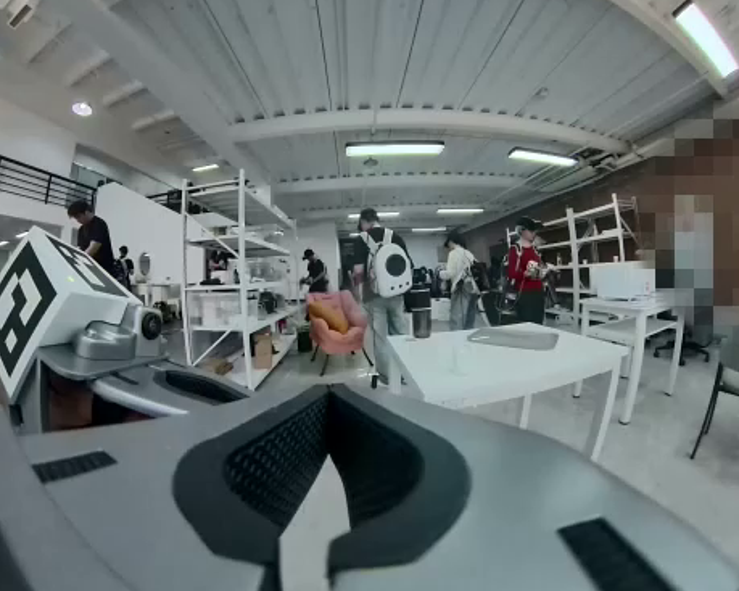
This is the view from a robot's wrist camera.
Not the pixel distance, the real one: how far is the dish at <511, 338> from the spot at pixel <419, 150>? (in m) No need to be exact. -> Estimated: 2.6 m.
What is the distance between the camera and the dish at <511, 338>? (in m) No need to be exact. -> Close to 1.0 m.
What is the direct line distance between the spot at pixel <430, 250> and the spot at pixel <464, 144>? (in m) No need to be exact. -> roughly 3.7 m
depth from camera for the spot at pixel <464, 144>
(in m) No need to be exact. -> It's roughly 3.2 m from the lens.
